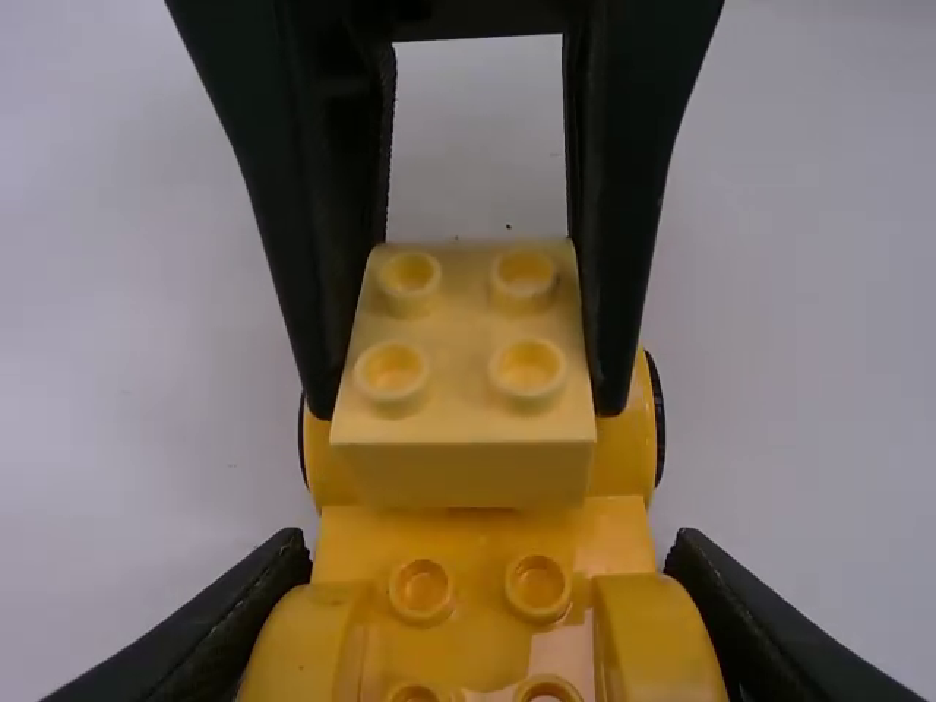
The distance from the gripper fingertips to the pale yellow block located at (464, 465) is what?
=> 0.03 m
